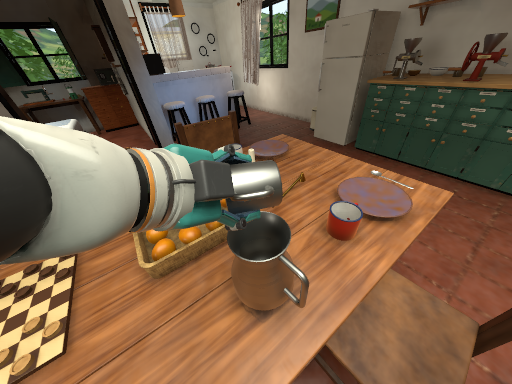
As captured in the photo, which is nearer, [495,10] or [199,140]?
[199,140]

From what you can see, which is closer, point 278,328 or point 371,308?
point 278,328

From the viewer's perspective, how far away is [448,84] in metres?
1.61

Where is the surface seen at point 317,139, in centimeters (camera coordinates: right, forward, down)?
(101.0, 301.3, -86.2)

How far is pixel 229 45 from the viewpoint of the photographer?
486.3 cm

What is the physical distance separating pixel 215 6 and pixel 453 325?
6.80 meters

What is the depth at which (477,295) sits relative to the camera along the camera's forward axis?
3.409 feet

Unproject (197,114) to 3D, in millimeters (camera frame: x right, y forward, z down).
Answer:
(-1177, 3692, -1559)

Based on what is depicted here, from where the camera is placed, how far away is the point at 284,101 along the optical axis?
4079 millimetres

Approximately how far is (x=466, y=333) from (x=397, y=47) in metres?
2.97

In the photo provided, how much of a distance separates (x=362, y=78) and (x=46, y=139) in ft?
9.36

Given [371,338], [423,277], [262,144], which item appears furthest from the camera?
[423,277]

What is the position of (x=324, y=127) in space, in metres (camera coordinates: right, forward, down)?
(1.039, 2.782, -0.978)

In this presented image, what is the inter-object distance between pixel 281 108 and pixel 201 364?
456.1cm

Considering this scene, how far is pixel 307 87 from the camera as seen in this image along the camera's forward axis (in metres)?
3.47

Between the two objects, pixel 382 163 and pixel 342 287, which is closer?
pixel 342 287

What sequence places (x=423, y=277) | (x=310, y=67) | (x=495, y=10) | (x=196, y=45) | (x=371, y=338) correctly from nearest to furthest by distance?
(x=371, y=338) → (x=423, y=277) → (x=495, y=10) → (x=310, y=67) → (x=196, y=45)

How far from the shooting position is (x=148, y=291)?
436 mm

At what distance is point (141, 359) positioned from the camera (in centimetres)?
33.6

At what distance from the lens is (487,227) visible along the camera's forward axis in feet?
4.58

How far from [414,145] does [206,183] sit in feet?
8.60

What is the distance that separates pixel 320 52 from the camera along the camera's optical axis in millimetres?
3012

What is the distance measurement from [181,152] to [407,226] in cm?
63.6
